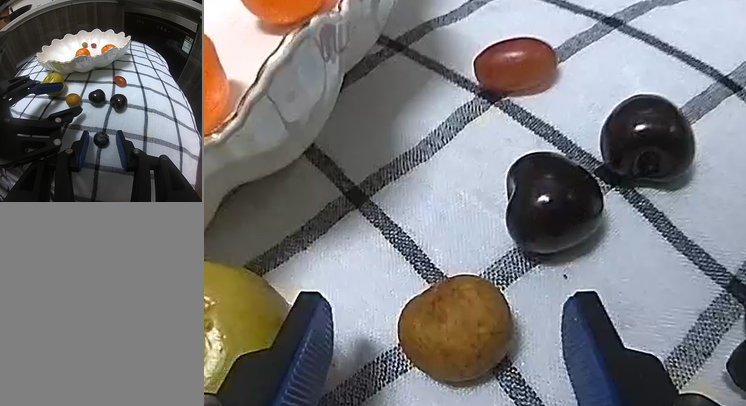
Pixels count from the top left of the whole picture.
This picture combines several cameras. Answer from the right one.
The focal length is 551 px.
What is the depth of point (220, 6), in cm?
27.0
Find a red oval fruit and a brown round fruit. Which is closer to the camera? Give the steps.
Red oval fruit: pixel (514, 66), depth ≈ 18.6 cm
Brown round fruit: pixel (455, 331), depth ≈ 11.8 cm
Compare the depths: 11.8 < 18.6
Answer: brown round fruit
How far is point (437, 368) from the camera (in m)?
0.120
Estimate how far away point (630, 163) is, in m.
0.150
